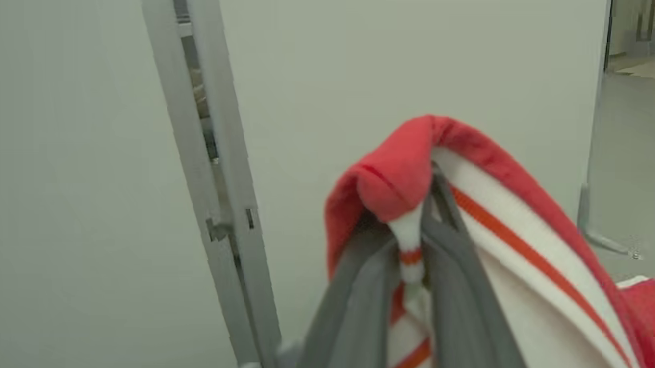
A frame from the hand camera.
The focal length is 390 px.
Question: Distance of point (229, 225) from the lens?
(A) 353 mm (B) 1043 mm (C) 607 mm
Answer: C

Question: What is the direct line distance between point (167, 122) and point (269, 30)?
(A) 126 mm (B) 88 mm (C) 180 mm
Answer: C

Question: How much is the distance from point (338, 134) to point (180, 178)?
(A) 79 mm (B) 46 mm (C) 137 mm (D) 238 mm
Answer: D

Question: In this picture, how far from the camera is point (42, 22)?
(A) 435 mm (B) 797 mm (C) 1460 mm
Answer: A

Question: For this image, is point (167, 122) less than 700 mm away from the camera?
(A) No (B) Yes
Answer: B

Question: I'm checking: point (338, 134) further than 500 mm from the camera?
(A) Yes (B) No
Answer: A

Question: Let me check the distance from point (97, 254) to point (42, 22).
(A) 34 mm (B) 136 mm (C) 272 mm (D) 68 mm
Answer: C

